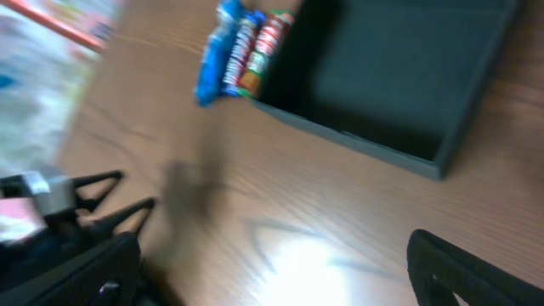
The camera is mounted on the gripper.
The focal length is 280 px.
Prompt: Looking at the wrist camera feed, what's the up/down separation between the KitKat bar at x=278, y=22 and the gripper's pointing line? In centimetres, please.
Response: 7.6 cm up.

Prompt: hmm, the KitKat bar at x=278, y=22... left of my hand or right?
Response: Right.

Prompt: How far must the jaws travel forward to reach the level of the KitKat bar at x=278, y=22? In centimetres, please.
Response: Around 36.6 cm.

